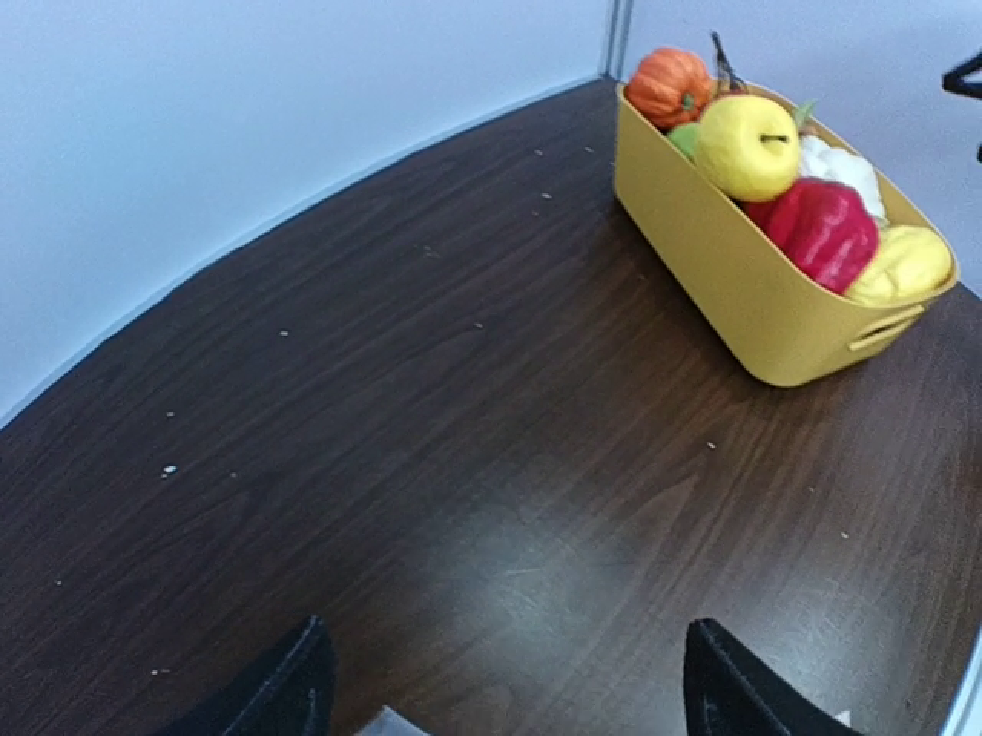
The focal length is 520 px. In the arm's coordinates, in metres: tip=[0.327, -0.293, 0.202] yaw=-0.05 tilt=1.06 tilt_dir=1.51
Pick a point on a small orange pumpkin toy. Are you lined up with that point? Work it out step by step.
Small orange pumpkin toy: at (669, 88)
Spot straight below the gripper: (498, 691)
Gap right in the image ≈ 0.138 m
Gap up in the image ≈ 0.409 m
Image right, in the arm's axes = (cos(yaw), sin(yaw)) = (cos(-0.05), sin(-0.05)) = (0.999, -0.050)
Image up, in the arm's axes = (-sin(yaw), cos(yaw)) = (0.050, 0.999)
Move = gap right × image right + gap up × image up = 0.138 × (0.999, -0.050) + 0.409 × (0.050, 0.999) = (0.158, 0.402) m
Goal = tip + move = (0.327, -0.293) + (0.158, 0.402) = (0.485, 0.109) m
Distance to move = √(0.158² + 0.402²) = 0.432 m
Lined up (within 0.02 m)? 0.432 ≥ 0.02, so no
